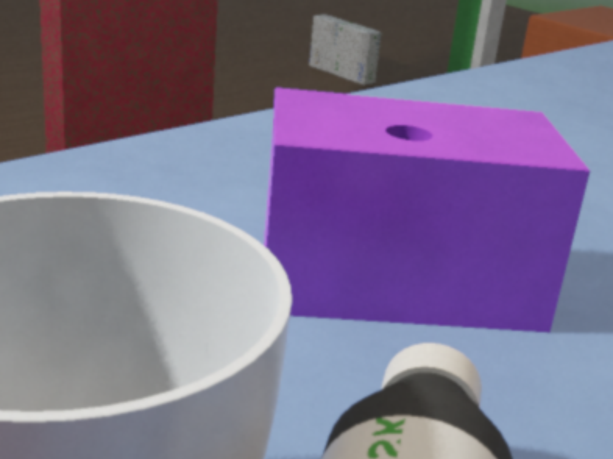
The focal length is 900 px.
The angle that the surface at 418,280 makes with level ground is 90°.
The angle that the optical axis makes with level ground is 25°.
